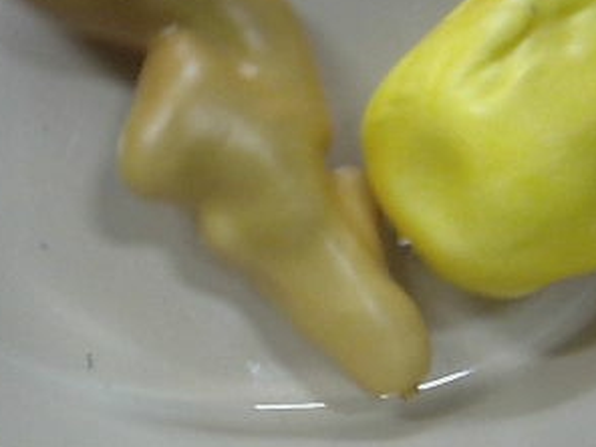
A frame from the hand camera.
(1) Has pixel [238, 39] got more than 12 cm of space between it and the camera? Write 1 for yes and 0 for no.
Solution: 1
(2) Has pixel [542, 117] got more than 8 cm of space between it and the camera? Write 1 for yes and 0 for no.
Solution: 1
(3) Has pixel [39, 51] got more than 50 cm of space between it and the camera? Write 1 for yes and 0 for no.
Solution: 0
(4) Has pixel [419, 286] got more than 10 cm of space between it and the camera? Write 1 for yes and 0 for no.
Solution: 1
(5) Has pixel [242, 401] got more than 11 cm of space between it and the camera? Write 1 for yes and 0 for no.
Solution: 1
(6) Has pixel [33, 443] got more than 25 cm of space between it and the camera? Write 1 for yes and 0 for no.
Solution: 0
